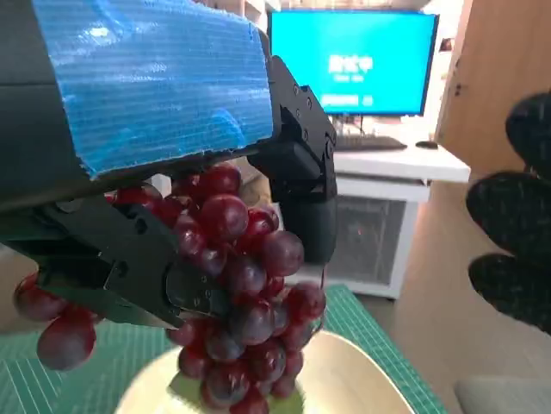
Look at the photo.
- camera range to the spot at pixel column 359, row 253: 1.67 metres
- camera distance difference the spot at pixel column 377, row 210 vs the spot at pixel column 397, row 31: 0.37 metres
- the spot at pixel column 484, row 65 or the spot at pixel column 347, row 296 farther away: the spot at pixel column 484, row 65
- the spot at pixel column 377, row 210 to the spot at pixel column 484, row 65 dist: 2.48 metres
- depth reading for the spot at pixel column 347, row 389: 0.32 metres
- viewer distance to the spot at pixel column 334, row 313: 0.47 metres
